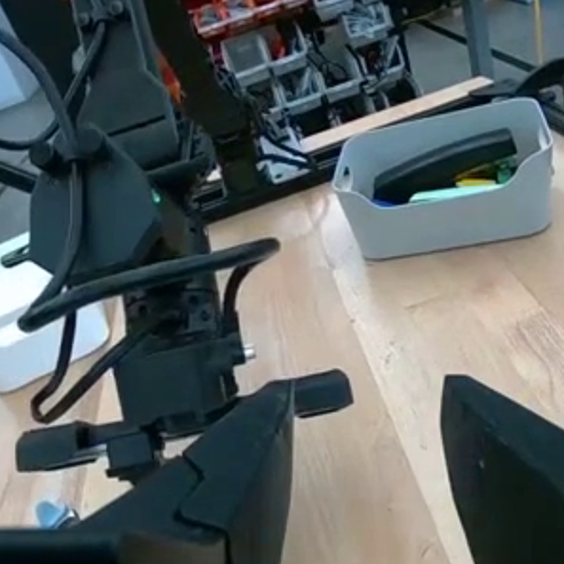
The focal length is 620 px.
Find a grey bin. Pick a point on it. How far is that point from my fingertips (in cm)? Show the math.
Where the fingertips would meet: pixel (366, 399), depth: about 10.9 cm
Grey bin: pixel (504, 213), depth: about 53.8 cm
Ahead = object depth - fingertip depth = 53.8 - 10.9 = 42.9 cm
Right of the fingertips: about 16.3 cm
Down from the fingertips: about -9.0 cm
Distance = sqrt(ahead^2 + right^2 + down^2) = sqrt(42.9^2 + 16.3^2 + (-9.0)^2) = 46.8 cm
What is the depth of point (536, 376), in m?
0.42
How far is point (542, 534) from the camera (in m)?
0.07
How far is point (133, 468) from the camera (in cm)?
31.9
